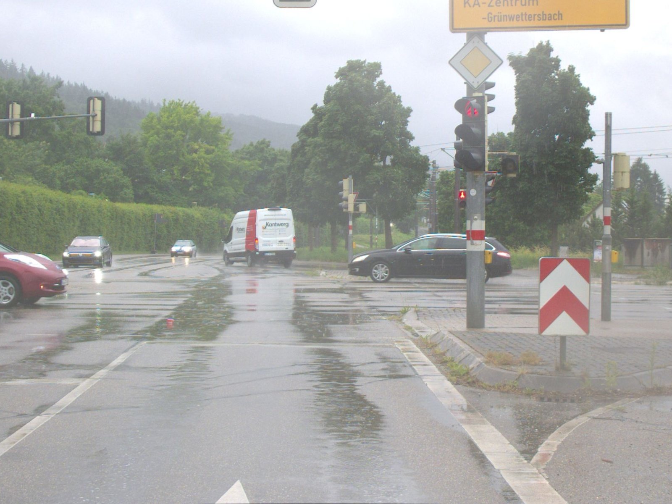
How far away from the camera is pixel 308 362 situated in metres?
16.0

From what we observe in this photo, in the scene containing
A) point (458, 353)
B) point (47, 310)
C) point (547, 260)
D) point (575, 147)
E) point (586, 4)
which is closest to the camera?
point (547, 260)

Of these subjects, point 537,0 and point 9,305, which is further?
point 9,305

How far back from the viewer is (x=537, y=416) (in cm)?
1396

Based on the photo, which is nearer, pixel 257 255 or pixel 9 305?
pixel 9 305

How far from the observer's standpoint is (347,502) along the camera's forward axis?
8051 mm

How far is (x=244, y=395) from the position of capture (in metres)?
13.3

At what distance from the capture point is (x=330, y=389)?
13.8 meters

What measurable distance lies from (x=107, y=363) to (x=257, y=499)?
797cm

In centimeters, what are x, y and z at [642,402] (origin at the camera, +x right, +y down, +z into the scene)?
(286, 139, 1347)

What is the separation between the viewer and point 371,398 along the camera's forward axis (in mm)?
13987

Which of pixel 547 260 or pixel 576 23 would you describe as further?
pixel 576 23

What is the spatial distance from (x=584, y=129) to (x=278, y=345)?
43.2 m

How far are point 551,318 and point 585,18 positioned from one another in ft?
26.5

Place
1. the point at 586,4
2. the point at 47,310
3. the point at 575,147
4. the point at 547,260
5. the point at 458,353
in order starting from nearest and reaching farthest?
the point at 547,260, the point at 458,353, the point at 586,4, the point at 47,310, the point at 575,147

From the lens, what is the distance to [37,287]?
2727 centimetres

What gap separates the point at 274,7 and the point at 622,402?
9736 millimetres

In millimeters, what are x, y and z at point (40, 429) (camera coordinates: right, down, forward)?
(-2202, 1320, 10708)

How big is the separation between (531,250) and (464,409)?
1.67m

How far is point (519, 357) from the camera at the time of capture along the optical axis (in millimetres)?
14624

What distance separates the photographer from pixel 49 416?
11.3 m

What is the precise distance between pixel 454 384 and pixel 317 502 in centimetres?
606

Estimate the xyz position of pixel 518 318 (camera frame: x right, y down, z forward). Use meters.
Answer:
(1.77, 0.64, 14.03)
